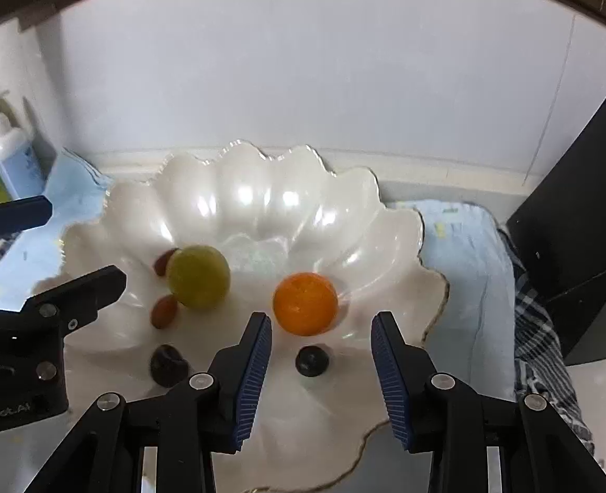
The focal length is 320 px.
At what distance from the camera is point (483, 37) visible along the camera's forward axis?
0.192m

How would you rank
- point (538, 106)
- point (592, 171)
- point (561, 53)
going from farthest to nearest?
point (538, 106), point (561, 53), point (592, 171)

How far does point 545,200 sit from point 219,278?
10.75 inches

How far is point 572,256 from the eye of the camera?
0.179m

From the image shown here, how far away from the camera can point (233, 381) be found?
0.082 meters

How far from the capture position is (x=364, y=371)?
181 mm

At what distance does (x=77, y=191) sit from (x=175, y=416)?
0.390 m

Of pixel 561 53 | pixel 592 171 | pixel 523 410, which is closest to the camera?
pixel 523 410

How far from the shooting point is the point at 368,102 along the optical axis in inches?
10.08

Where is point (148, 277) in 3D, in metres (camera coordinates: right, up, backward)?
(-0.131, -0.028, -0.253)

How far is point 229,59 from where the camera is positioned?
0.240 m

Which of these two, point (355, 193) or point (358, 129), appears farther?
point (358, 129)

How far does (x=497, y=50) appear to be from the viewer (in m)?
0.196

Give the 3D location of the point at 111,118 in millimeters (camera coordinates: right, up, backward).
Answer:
(-214, 137, -290)

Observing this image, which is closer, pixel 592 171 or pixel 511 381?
pixel 592 171

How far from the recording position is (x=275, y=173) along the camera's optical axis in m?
0.284

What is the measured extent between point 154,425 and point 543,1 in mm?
350

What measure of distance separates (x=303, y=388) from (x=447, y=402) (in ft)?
0.457

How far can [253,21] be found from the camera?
213 millimetres

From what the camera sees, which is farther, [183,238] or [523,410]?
[183,238]

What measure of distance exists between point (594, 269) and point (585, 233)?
0.094ft

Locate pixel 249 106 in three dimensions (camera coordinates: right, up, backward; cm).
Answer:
(-5.0, 12.7, -27.2)

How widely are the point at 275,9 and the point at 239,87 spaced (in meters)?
0.079
